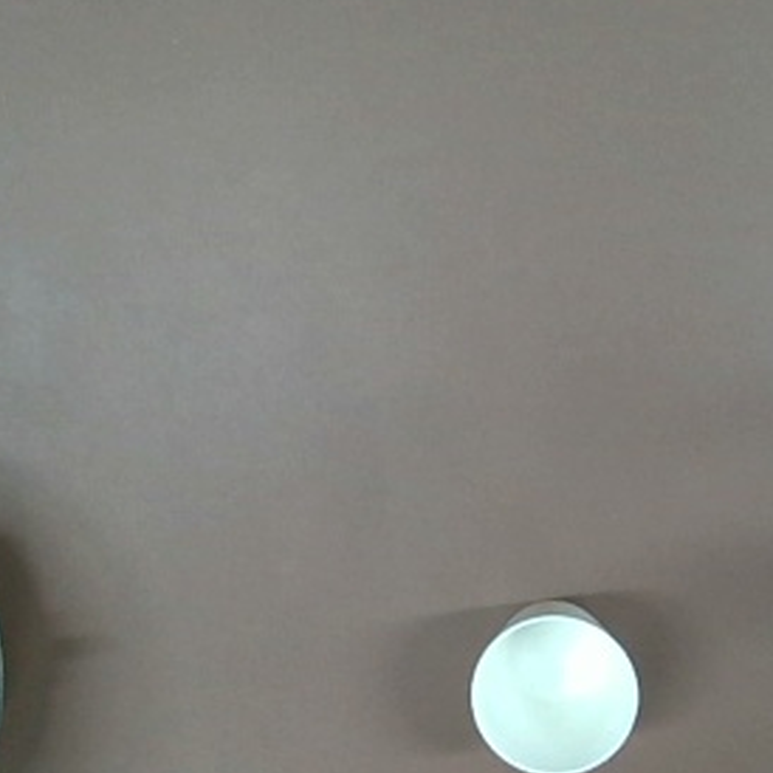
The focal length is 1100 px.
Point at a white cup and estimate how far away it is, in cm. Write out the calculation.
Location: (554, 692)
Endpoints: (497, 638), (614, 755)
Apparent size = sqrt((614 - 497)^2 + (755 - 638)^2) = 165 px
True size ≈ 7.9 cm
Depth = focal length * true size / apparent size = 1100 * 7.9 / 165 = 52.7 cm
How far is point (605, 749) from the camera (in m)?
0.518
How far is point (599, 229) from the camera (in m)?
0.559
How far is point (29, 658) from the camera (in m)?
0.598
